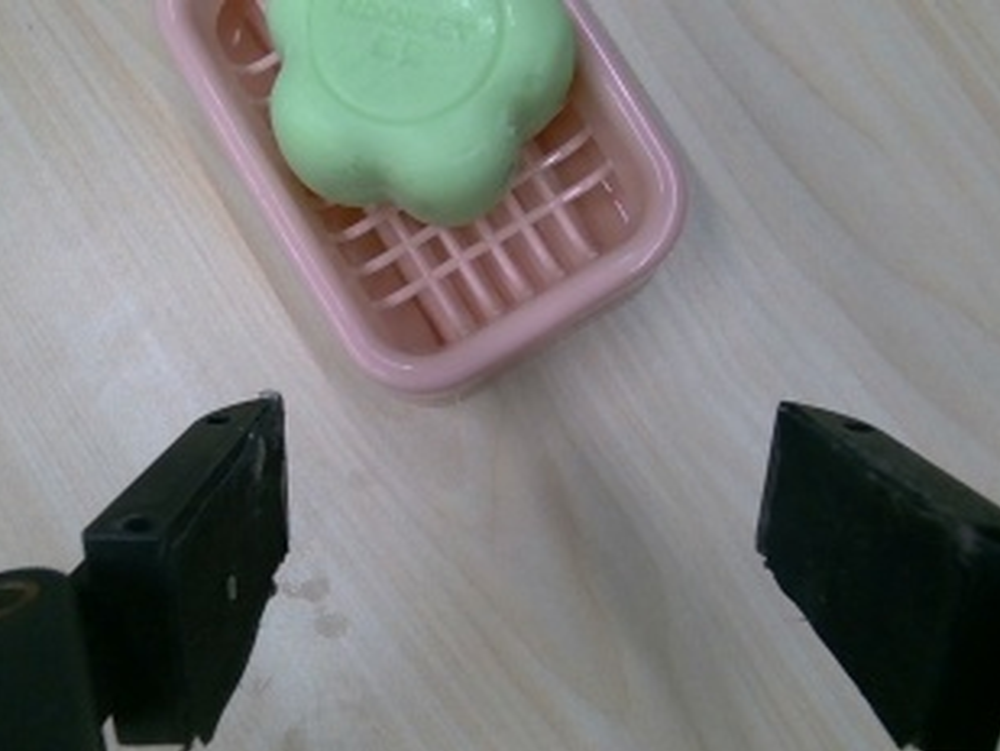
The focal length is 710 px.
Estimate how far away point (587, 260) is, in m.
0.168
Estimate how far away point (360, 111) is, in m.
0.136
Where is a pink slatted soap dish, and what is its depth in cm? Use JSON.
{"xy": [532, 309], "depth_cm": 15.3}
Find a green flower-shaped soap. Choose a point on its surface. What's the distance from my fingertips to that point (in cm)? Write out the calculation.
Where the fingertips would meet: at (510, 429), depth ~ 11.2 cm
Green flower-shaped soap: at (419, 95), depth ~ 13.5 cm
Ahead = object depth - fingertip depth = 13.5 - 11.2 = 2.3 cm
Right of the fingertips ~ -1.6 cm
Down from the fingertips ~ -6.3 cm
Total distance = sqrt(ahead**2 + right**2 + down**2) = sqrt(2.3**2 + (-1.6)**2 + (-6.3)**2) = 6.9 cm
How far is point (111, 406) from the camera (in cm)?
19.0
